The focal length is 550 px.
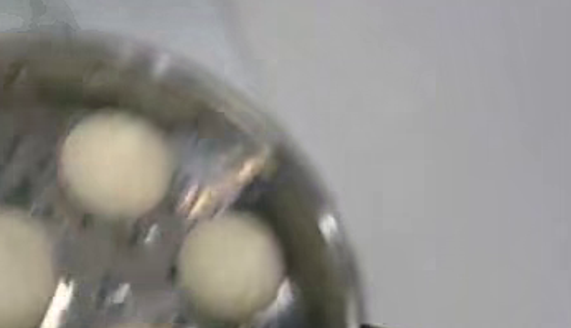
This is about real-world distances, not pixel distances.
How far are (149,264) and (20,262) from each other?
8.9 cm

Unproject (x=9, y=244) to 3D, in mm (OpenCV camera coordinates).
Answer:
(-147, 42, 272)

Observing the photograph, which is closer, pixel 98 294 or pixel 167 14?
pixel 98 294

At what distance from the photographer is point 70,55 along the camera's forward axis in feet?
1.121

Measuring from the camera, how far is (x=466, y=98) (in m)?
0.540

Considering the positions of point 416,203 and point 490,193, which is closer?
point 490,193

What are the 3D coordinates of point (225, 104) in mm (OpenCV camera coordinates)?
(-44, -41, 389)

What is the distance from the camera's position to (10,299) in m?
0.263

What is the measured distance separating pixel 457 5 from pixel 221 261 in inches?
13.95

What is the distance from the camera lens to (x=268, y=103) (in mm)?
767

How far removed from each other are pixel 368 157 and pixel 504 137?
0.159 meters

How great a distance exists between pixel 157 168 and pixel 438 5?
1.134ft

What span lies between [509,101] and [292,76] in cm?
30.3

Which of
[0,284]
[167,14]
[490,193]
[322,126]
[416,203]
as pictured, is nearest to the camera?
[0,284]

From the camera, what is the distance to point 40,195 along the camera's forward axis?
0.335m

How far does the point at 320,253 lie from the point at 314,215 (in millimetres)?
27

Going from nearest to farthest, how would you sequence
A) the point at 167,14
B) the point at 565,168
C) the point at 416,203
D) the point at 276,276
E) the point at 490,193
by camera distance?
the point at 276,276
the point at 565,168
the point at 490,193
the point at 416,203
the point at 167,14

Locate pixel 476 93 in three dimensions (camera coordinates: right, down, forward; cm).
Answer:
(17.5, -6.4, 53.3)

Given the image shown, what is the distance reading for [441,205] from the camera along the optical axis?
559 millimetres

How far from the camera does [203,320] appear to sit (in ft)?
1.117

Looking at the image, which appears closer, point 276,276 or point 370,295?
point 276,276

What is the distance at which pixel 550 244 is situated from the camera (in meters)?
0.478

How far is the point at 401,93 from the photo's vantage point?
599 millimetres
